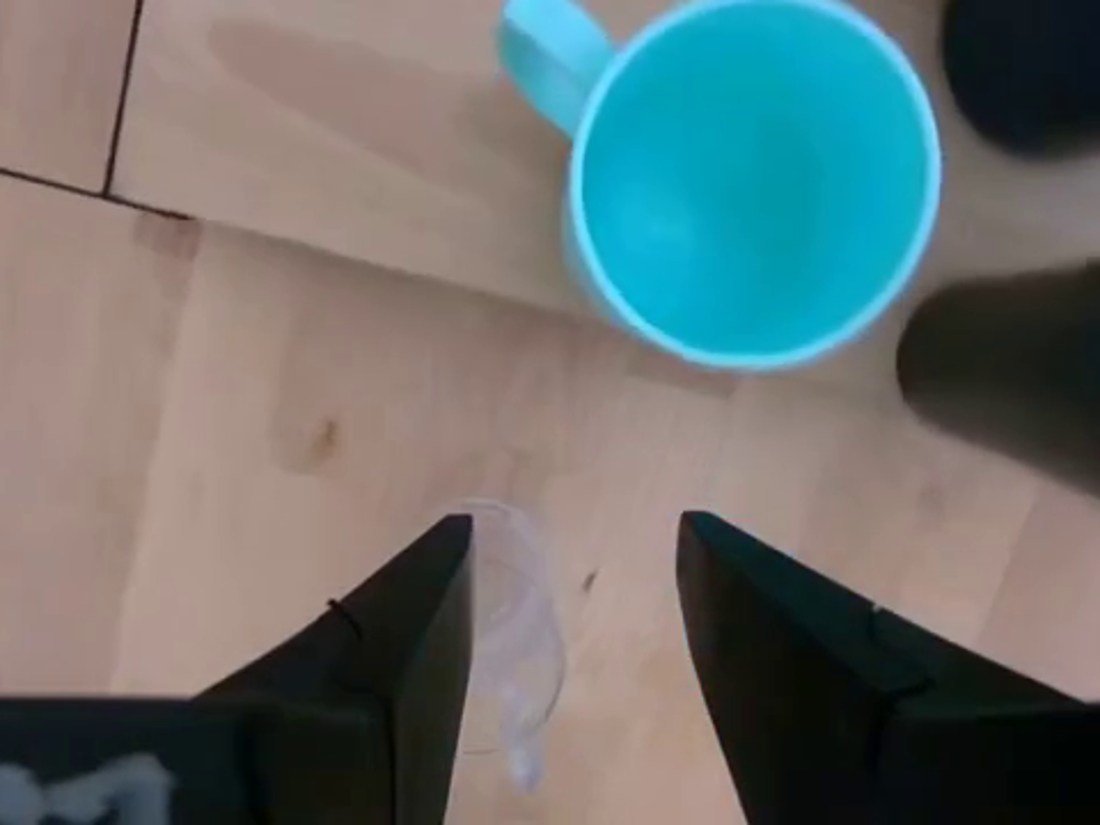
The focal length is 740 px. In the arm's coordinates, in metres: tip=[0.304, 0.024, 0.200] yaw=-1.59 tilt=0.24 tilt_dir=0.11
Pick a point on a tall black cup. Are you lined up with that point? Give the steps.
Tall black cup: at (1062, 365)
Going straight down, the gripper lands at: (543, 400)
Gap right in the picture ≈ 0.123 m
Gap up in the picture ≈ 0.023 m
Picture right, in the arm's axes = (cos(yaw), sin(yaw)) = (cos(-1.59), sin(-1.59)) = (-0.019, -1.000)
Picture up, in the arm's axes = (-sin(yaw), cos(yaw)) = (1.000, -0.019)
Move = gap right · picture right + gap up · picture up = 0.123 · (-0.019, -1.000) + 0.023 · (1.000, -0.019) = (0.021, -0.123) m
New position = tip + move = (0.304, 0.024) + (0.021, -0.123) = (0.325, -0.099) m
Distance to move = √(0.021² + (-0.123)²) = 0.125 m
Lined up (within 0.02 m)? 0.125 ≥ 0.02, so no
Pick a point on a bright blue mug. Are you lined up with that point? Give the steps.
Bright blue mug: at (757, 175)
Going straight down, the gripper lands at: (543, 400)
Gap right in the picture ≈ 0.062 m
Gap up in the picture ≈ 0.077 m
Picture right, in the arm's axes = (cos(yaw), sin(yaw)) = (cos(-1.59), sin(-1.59)) = (-0.019, -1.000)
Picture up, in the arm's axes = (-sin(yaw), cos(yaw)) = (1.000, -0.019)
Move = gap right · picture right + gap up · picture up = 0.062 · (-0.019, -1.000) + 0.077 · (1.000, -0.019) = (0.076, -0.063) m
New position = tip + move = (0.304, 0.024) + (0.076, -0.063) = (0.380, -0.039) m
Distance to move = √(0.076² + (-0.063)²) = 0.099 m
Lined up (within 0.02 m)? 0.099 ≥ 0.02, so no
